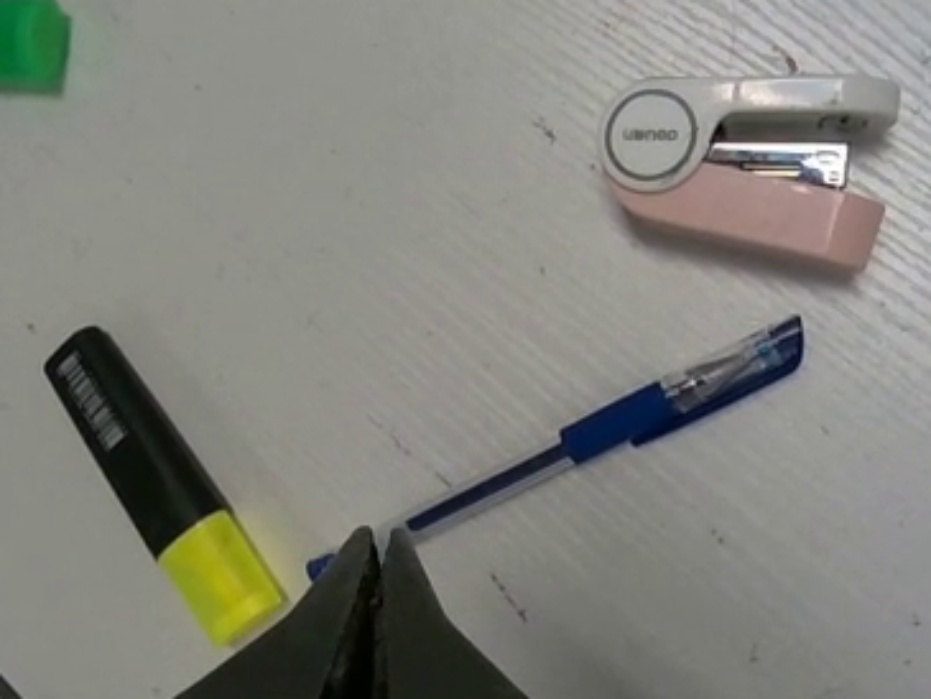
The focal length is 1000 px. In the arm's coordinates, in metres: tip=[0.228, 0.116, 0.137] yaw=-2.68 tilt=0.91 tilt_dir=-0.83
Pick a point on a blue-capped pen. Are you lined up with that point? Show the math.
Blue-capped pen: pixel (672, 401)
Going straight down, the gripper lands at: (557, 492)
Error right in the picture ~ 0.031 m
Error up in the picture ~ 0.024 m
Picture right, in the arm's axes = (cos(yaw), sin(yaw)) = (cos(-2.68), sin(-2.68)) = (-0.895, -0.445)
Picture up, in the arm's axes = (-sin(yaw), cos(yaw)) = (0.445, -0.895)
Move = error right * picture right + error up * picture up = 0.031 * (-0.895, -0.445) + 0.024 * (0.445, -0.895) = (-0.017, -0.035) m
Target = tip + move = (0.228, 0.116) + (-0.017, -0.035) = (0.211, 0.081) m
Length of the move = sqrt((-0.017)**2 + (-0.035)**2) = 0.039 m
Lined up (within 0.02 m)? 0.039 >= 0.02, so no
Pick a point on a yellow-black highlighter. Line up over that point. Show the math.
Yellow-black highlighter: pixel (179, 514)
Going straight down, the gripper lands at: (557, 492)
Error right in the picture ~ -0.110 m
Error up in the picture ~ -0.009 m
Picture right, in the arm's axes = (cos(yaw), sin(yaw)) = (cos(-2.68), sin(-2.68)) = (-0.895, -0.445)
Picture up, in the arm's axes = (-sin(yaw), cos(yaw)) = (0.445, -0.895)
Move = error right * picture right + error up * picture up = -0.110 * (-0.895, -0.445) + (-0.009) * (0.445, -0.895) = (0.094, 0.057) m
Target = tip + move = (0.228, 0.116) + (0.094, 0.057) = (0.322, 0.173) m
Length of the move = sqrt(0.094**2 + 0.057**2) = 0.110 m
Lined up before the move (within 0.02 m)? 0.110 >= 0.02, so no
